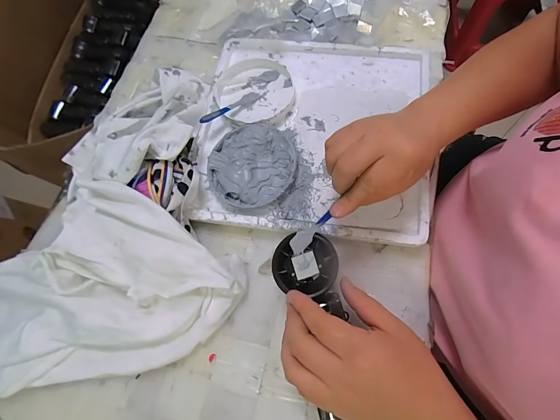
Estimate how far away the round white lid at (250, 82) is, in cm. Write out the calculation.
Edge pixels: (213, 92), (295, 92)
Physical span ~ 10.5 cm
Span in pixels = 295 - 213 = 82 px
Focal length ~ 310 px
Distance = focal length * physical span / span in pixels = 310 * 10.5 / 82 = 39.7 cm
